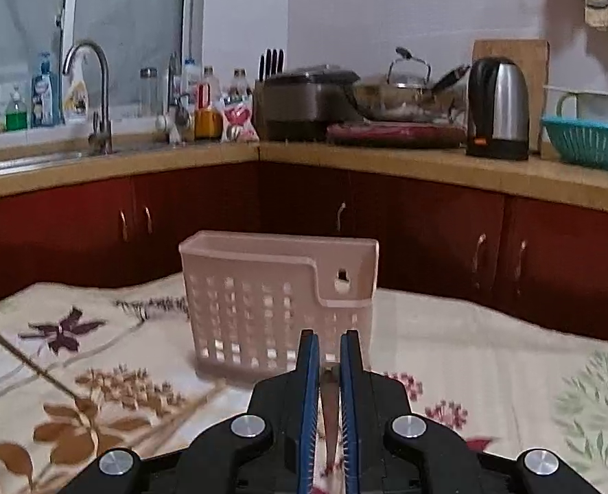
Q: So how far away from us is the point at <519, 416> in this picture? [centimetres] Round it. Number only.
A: 35
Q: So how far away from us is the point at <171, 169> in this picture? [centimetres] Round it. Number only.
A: 101
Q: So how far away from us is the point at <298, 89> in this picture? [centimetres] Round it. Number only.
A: 120
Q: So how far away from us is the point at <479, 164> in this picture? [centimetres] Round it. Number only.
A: 72
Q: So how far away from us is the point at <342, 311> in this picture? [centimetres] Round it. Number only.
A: 37
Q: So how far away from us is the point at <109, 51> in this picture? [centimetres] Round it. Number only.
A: 144
